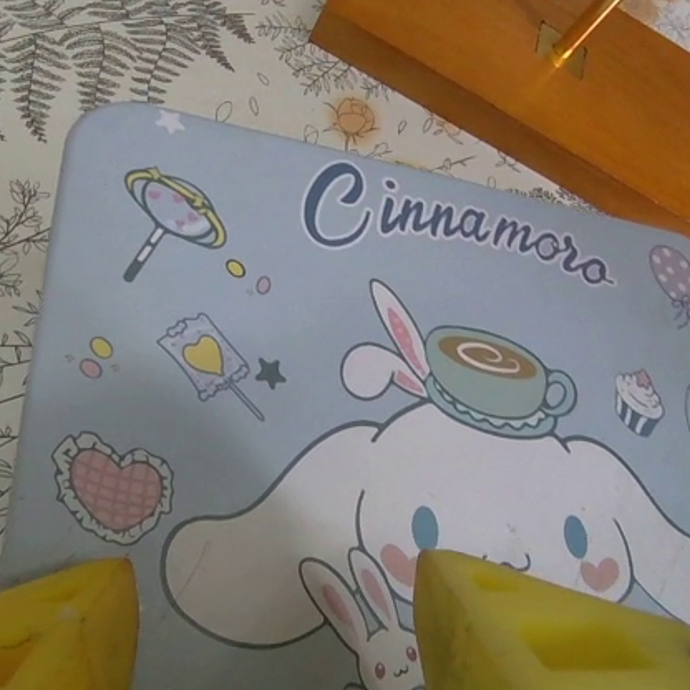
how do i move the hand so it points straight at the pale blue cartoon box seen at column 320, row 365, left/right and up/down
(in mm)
9mm to the right; 15mm up
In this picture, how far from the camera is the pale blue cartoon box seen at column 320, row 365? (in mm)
Around 125mm
